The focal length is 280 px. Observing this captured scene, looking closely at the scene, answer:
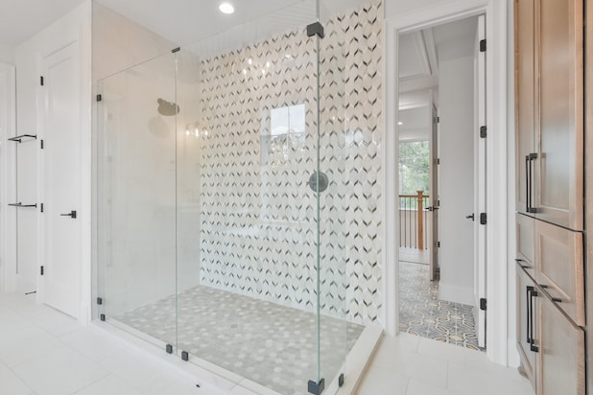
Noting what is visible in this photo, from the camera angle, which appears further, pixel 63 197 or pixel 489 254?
pixel 63 197

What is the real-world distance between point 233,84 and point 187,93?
50 cm

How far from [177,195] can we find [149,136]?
64cm

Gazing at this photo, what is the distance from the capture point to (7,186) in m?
3.19

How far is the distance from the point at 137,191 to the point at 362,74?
91.8 inches

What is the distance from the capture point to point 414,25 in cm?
213

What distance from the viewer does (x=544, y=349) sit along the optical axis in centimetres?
122

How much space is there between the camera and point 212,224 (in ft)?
8.96

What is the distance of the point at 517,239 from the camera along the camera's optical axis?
1.69 metres

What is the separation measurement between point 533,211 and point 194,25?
3.09 meters

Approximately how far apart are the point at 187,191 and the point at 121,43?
151 cm

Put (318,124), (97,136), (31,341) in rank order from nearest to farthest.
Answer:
(318,124)
(31,341)
(97,136)

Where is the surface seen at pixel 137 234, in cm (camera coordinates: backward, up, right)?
(-275, -36, -155)

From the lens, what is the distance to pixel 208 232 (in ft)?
9.09

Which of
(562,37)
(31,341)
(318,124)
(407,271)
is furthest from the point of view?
(407,271)

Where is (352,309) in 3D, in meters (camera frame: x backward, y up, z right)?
(-2.42, -0.95, 0.48)

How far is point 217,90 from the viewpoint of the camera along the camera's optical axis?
263cm

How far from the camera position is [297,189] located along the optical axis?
1.91 metres

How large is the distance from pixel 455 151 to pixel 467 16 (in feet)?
4.48

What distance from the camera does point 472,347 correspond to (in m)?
2.07

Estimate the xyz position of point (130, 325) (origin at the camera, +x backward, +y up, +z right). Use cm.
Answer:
(-234, -107, -138)
